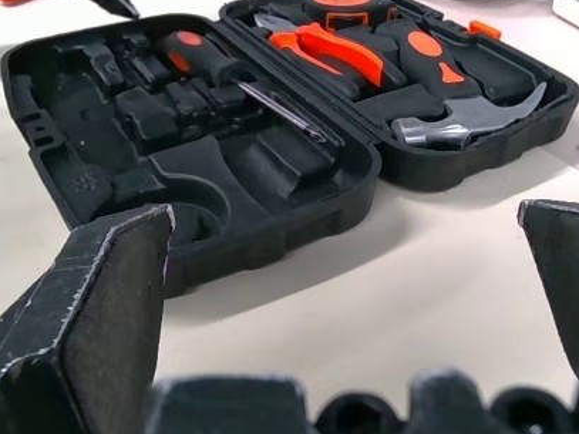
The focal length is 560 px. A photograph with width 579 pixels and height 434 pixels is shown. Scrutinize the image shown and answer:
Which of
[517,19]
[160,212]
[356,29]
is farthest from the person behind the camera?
[517,19]

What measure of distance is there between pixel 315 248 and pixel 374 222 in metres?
0.03

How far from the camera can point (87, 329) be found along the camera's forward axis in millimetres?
64

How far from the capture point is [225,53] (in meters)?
0.36

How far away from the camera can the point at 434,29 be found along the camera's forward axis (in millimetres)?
383

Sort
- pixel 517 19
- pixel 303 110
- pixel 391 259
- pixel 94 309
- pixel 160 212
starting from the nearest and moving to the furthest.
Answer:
pixel 94 309 < pixel 160 212 < pixel 391 259 < pixel 303 110 < pixel 517 19

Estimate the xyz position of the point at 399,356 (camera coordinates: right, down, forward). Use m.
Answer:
(0.041, 0.052, 0.209)

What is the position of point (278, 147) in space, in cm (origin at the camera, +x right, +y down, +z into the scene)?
(-0.6, -3.7, 29.1)

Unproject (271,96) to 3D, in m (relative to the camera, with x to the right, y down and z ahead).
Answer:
(-0.010, -0.070, 0.320)

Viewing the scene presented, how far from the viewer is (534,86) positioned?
327mm

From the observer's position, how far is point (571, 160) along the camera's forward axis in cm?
30.7

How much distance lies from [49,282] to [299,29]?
35.0 centimetres

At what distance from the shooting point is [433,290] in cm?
23.4

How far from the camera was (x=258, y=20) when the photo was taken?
408mm

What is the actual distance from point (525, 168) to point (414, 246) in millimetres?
93

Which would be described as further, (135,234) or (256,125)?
(256,125)

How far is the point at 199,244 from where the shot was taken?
223mm

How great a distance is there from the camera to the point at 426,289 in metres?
0.23

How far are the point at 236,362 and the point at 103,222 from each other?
0.14 metres

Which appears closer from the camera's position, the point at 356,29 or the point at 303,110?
the point at 303,110

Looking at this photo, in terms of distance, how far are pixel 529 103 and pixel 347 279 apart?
0.16 metres

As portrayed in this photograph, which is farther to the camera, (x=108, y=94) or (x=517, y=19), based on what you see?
(x=517, y=19)

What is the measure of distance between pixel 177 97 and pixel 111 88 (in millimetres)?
49
